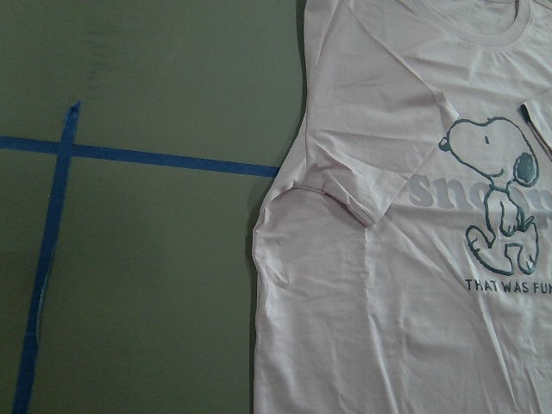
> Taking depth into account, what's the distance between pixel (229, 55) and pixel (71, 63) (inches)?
5.3 inches
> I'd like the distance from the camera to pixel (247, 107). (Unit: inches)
14.3 inches
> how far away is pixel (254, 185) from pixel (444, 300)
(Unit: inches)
7.8 inches
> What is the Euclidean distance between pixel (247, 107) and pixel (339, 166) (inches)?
3.9 inches
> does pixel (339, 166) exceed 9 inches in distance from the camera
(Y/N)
Y
